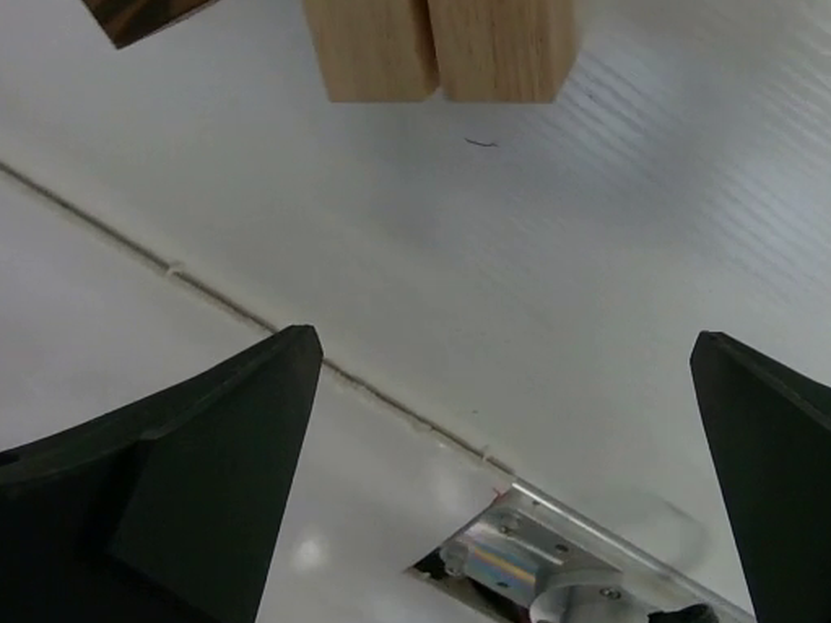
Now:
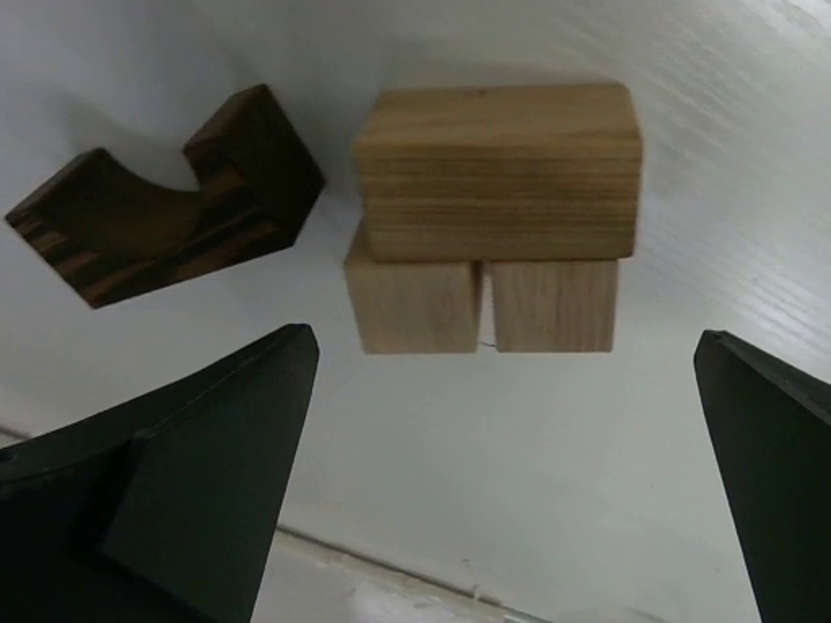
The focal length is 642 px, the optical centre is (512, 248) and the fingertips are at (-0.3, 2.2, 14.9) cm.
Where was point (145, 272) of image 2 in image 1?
[149, 4]
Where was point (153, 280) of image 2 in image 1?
[157, 14]
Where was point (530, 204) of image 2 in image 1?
out of view
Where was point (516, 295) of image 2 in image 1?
[452, 27]
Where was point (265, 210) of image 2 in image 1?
out of view
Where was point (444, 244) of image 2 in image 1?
out of view
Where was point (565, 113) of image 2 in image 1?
out of view
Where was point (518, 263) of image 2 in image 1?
out of view
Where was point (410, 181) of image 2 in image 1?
out of view
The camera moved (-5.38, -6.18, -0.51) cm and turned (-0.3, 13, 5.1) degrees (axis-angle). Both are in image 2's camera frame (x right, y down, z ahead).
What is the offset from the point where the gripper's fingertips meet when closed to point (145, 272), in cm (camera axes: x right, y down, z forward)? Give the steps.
In image 1: (149, 4)
Lens distortion: small
Without the rotation = (149, 4) rotated by (0.3, -13, -5.1) degrees = (-103, 1)
Disparity in y = 1 - 272 = -271 px
Pixels from centre = 1 - 248 = -247 px
Depth = (focal length × move down - pixels from centre × move ahead) / disparity = (642 × (-6.18) - (-247) × (-0.51)) / (-271) = (-3967.56 - 125.97) / (-271) = -4093.53 / (-271) = 15.1 cm
Right of the camera = (x - centre x) × depth / focal length = (145 - 512) × 15.1 / 642 = -8.6 cm
Down from the camera = (y - centre y) × depth / focal length = (272 - 248) × 15.1 / 642 = 0.6 cm
From the fingertips = (right, down, depth) - fingertips = (-8.6, 0.6, 15.1) - (-0.3, 2.2, 14.9) = (-8.3, -1.6, 0.2) cm
Between the fingers? no
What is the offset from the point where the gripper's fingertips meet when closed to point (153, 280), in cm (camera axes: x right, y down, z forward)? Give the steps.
In image 1: (157, 14)
Lens distortion: small
Without the rotation = (157, 14) rotated by (0.3, -13, -5.1) degrees = (-91, 13)
Disparity in y = 13 - 280 = -267 px
Pixels from centre = 13 - 248 = -235 px
Depth = (focal length × move down - pixels from centre × move ahead) / disparity = (642 × (-6.18) - (-235) × (-0.51)) / (-267) = (-3967.56 - 119.85) / (-267) = -4087.41 / (-267) = 15.3 cm
Right of the camera = (x - centre x) × depth / focal length = (153 - 512) × 15.3 / 642 = -8.6 cm
Down from the camera = (y - centre y) × depth / focal length = (280 - 248) × 15.3 / 642 = 0.8 cm
From the fingertips = (right, down, depth) - fingertips = (-8.6, 0.8, 15.3) - (-0.3, 2.2, 14.9) = (-8.3, -1.4, 0.4) cm
Between the fingers? no
